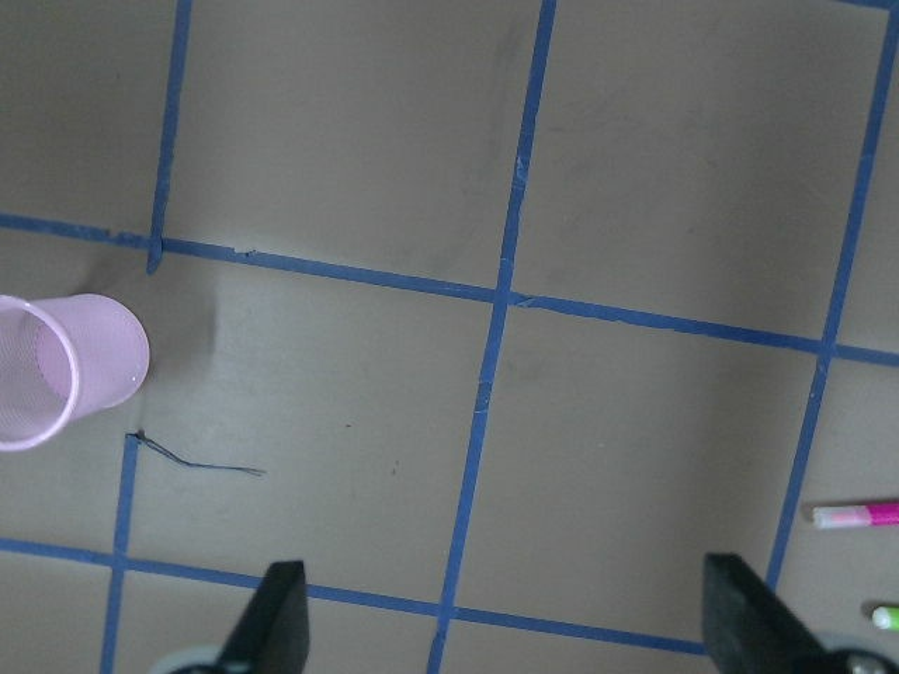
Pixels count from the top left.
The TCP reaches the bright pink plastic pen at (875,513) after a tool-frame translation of 299mm right, 107mm down and 310mm forward.
